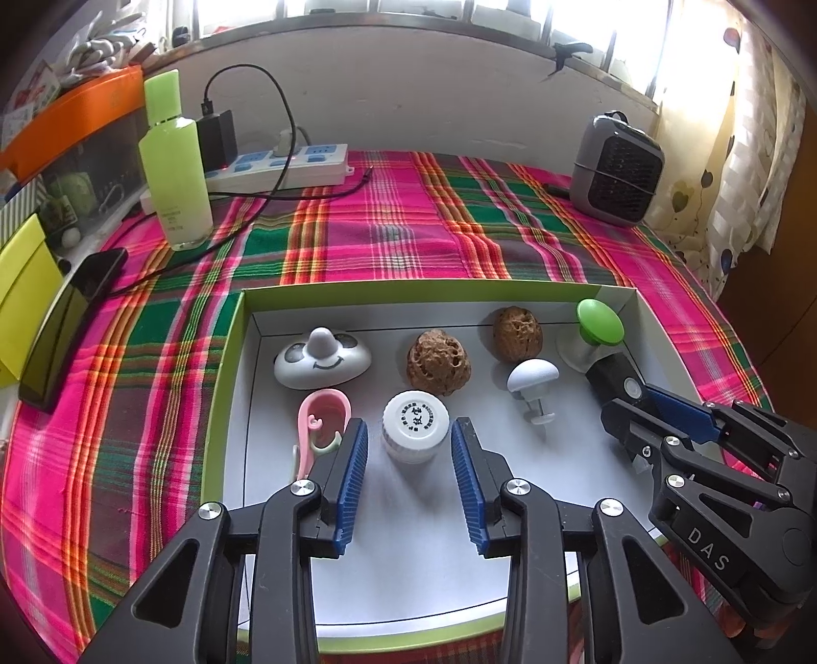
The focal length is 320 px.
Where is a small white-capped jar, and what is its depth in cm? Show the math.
Position in the image: (416, 426)
Endpoints: (416, 390), (416, 464)
Apparent size = 464 − 390 = 74 px
True size ≈ 3.0 cm
Distance = focal length × true size / apparent size = 320 × 3.0 / 74 = 13.0 cm
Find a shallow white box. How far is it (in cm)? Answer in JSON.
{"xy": [240, 357], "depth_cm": 12.9}
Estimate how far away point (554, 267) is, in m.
0.228
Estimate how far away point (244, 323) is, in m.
0.134
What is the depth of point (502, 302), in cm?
16.6
